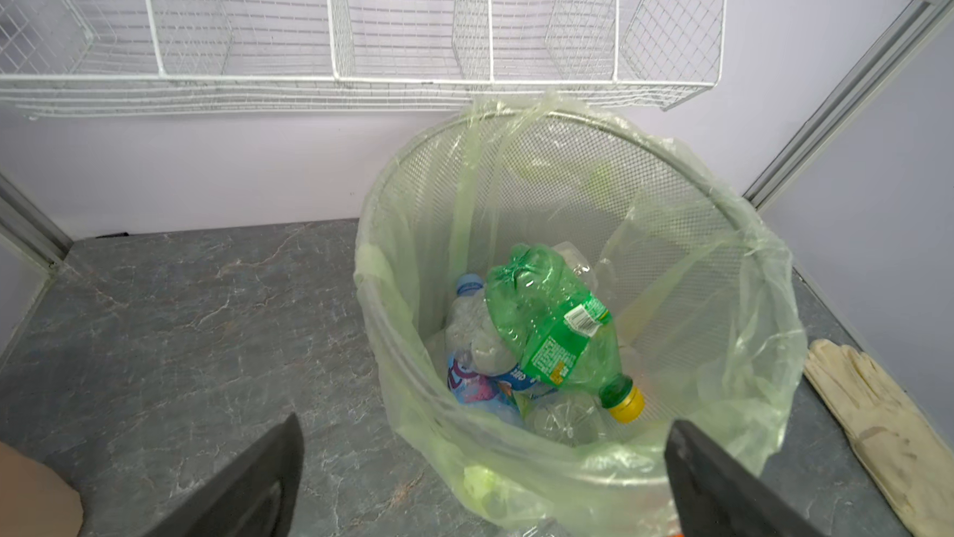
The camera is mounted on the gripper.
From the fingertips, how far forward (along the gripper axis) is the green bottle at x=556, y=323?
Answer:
16.9 centimeters
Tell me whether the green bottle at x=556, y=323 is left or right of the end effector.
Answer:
Right
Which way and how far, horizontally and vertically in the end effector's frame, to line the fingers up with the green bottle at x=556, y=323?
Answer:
Right 6.8 centimeters and down 9.9 centimeters
